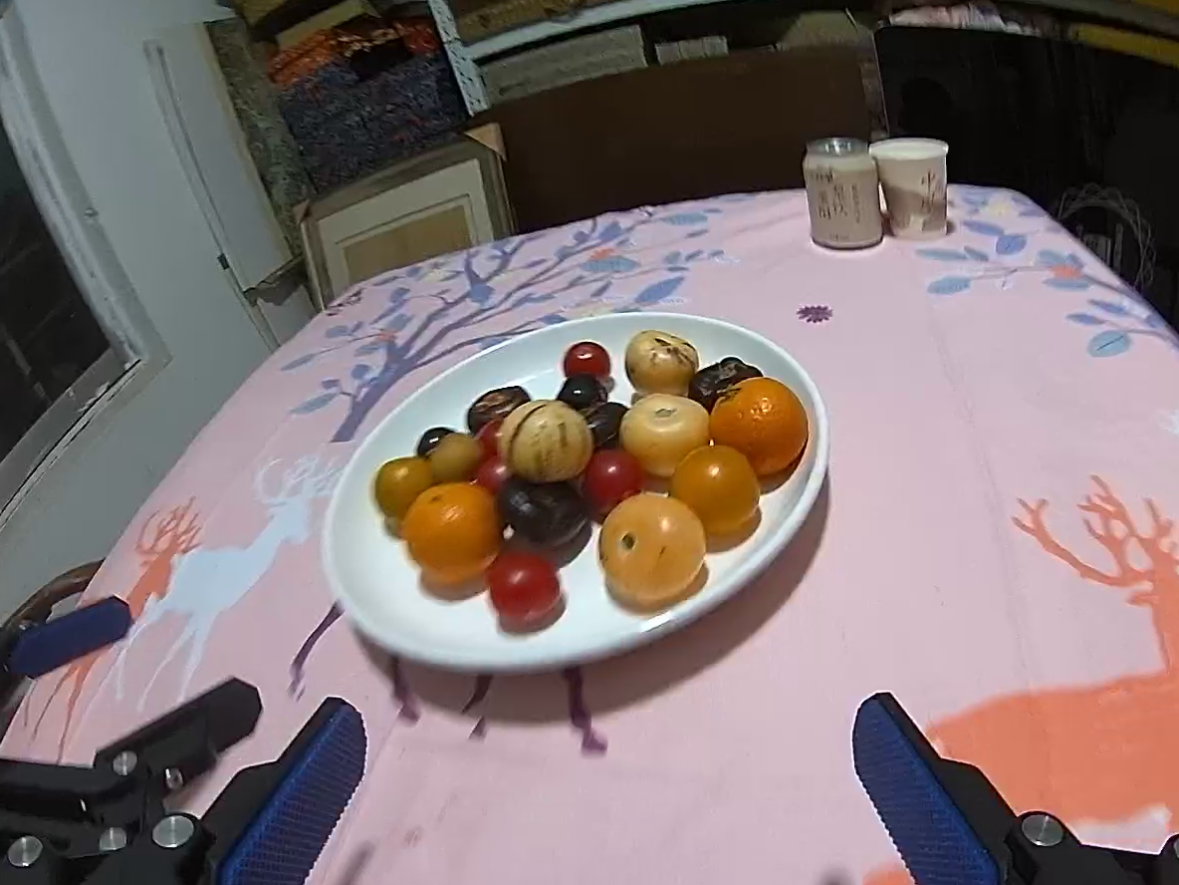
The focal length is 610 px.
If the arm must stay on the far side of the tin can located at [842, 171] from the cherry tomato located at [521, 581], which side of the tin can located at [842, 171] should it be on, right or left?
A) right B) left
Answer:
A)
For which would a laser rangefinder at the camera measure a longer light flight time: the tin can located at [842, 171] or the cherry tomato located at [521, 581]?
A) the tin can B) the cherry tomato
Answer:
A)
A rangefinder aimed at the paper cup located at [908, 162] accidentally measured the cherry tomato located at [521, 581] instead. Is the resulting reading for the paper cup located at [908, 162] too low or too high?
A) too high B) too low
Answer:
B)
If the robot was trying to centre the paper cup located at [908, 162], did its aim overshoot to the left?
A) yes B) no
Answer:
A)
